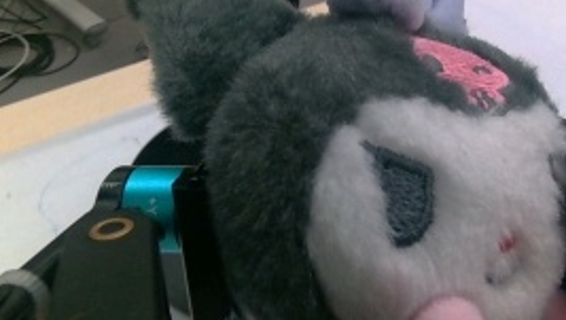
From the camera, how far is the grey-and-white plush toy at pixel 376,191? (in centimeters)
Its depth is about 6.5 centimeters.
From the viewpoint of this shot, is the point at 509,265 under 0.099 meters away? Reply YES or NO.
YES
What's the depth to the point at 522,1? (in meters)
0.526 meters.
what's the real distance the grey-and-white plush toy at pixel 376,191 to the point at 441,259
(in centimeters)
I get 1.3 centimeters.
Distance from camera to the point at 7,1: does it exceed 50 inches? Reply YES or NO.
YES
